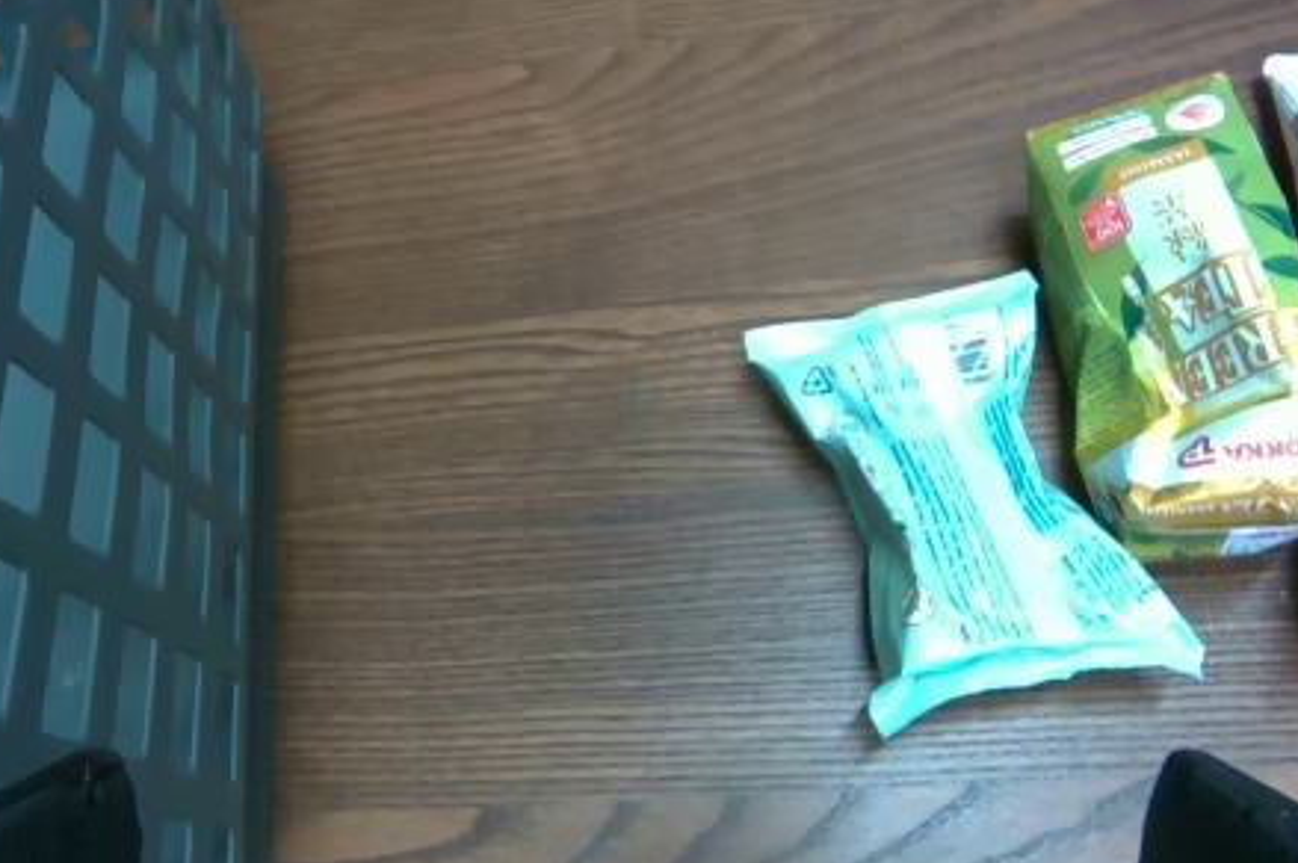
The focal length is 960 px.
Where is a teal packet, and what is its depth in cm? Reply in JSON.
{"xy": [1015, 604], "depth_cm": 23.8}
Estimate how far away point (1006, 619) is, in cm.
23.7
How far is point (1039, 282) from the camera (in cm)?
31.2
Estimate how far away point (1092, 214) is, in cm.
27.0
